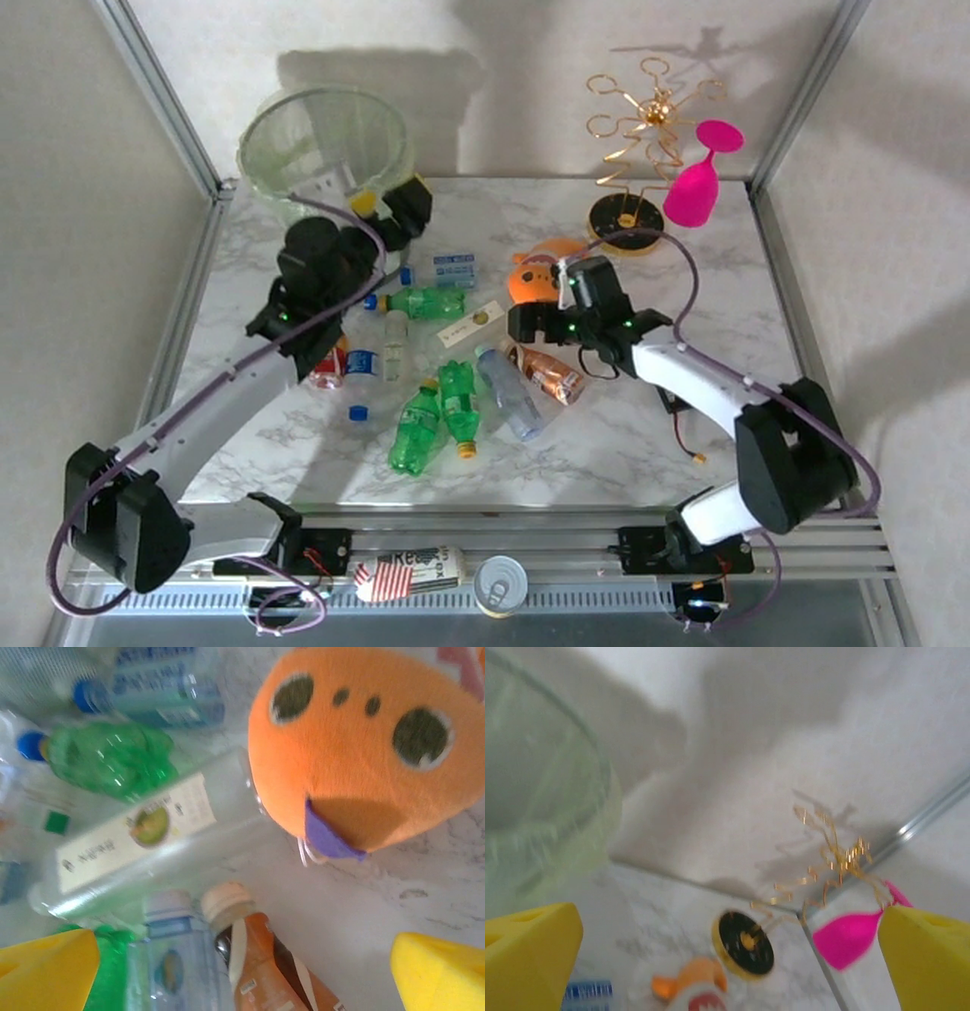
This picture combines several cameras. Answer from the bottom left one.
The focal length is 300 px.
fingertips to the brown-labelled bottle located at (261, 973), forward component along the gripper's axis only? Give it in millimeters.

Roughly 38 millimeters.

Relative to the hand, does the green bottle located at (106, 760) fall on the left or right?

Left for the green bottle located at (106, 760).

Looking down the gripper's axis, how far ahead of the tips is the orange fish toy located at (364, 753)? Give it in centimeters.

4.7 centimeters in the pointing direction.

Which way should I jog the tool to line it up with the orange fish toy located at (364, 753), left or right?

Going by the photo, right.

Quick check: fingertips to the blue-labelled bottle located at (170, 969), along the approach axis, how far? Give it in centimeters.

Looks like 5.4 centimeters.

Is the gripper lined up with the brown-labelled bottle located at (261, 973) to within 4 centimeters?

no

